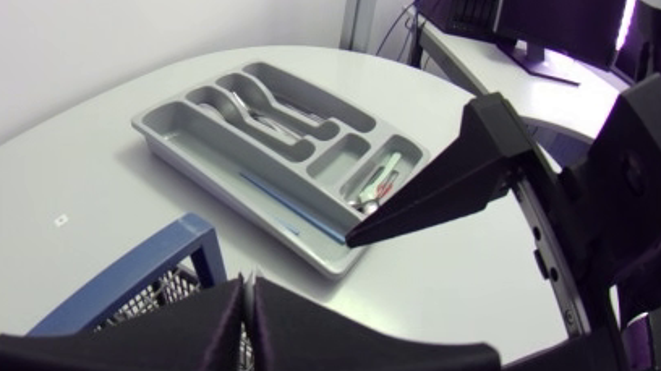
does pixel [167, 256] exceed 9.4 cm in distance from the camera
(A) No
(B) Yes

B

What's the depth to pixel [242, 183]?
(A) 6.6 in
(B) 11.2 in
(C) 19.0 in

C

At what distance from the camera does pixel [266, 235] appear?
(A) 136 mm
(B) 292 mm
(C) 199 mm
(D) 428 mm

D

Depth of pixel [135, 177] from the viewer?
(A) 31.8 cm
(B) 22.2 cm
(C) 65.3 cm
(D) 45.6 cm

D

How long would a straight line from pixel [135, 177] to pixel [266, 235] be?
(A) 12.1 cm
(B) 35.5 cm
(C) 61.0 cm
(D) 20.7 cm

D

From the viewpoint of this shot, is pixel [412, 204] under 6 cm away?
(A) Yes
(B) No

B

